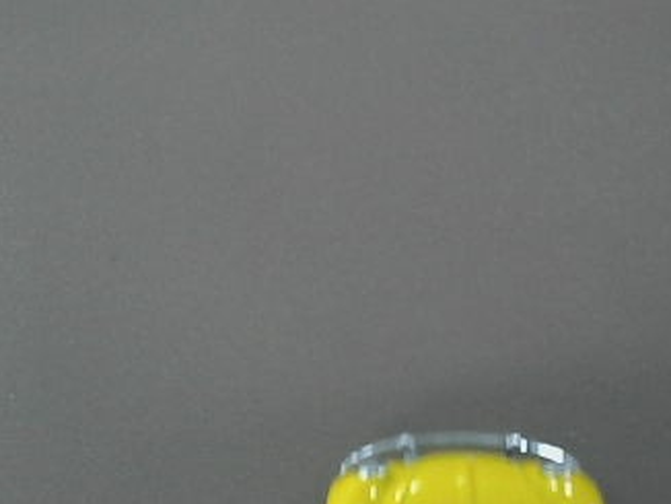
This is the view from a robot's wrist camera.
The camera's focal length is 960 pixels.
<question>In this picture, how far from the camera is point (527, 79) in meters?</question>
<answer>0.211</answer>
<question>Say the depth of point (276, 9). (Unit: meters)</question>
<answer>0.222</answer>
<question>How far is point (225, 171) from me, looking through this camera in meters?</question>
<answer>0.204</answer>
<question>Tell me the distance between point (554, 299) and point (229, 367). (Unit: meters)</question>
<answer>0.066</answer>
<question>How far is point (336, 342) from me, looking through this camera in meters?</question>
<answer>0.187</answer>
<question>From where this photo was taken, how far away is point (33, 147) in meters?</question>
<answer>0.209</answer>
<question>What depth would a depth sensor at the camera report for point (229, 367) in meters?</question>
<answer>0.186</answer>
